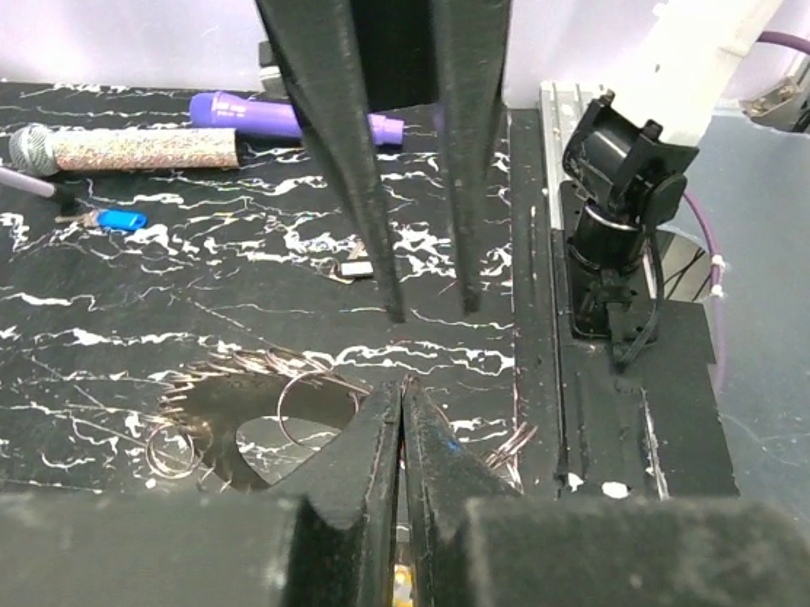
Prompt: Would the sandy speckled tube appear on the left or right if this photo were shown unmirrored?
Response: left

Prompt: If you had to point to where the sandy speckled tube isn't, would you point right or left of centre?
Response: right

